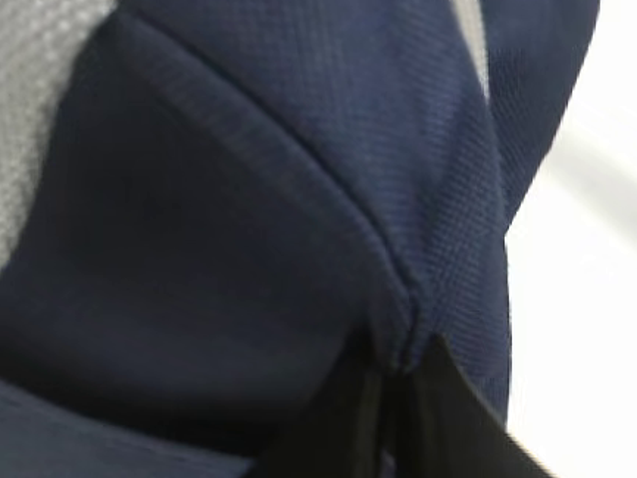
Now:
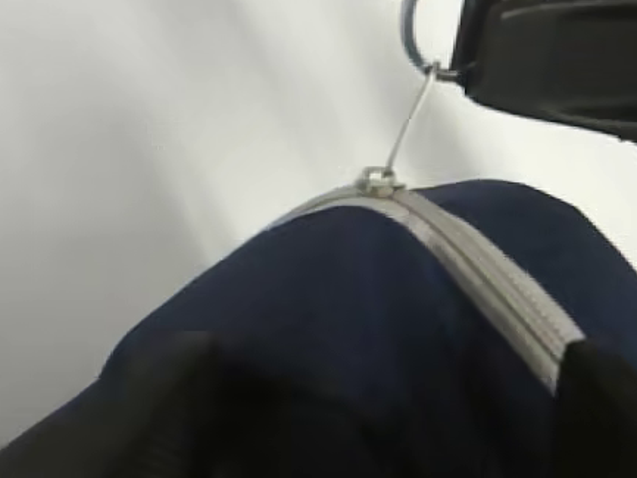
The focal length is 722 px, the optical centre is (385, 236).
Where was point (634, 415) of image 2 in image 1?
on the gripper
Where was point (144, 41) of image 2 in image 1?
out of view
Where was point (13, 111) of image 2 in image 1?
out of view
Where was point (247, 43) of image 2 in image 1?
out of view
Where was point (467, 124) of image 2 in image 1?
out of view
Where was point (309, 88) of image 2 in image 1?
out of view
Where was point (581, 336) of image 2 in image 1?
on the gripper
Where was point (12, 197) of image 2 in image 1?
out of view
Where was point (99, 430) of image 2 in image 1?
on the gripper
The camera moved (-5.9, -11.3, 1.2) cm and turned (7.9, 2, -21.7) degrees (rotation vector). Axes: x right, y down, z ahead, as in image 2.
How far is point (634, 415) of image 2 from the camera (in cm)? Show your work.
Same point in image 1: it moves with the camera, so can't triangulate
Depth ≈ 9.2 cm
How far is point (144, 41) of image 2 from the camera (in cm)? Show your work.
Same point in image 1: out of view, so can't triangulate
Depth ≈ 38.7 cm
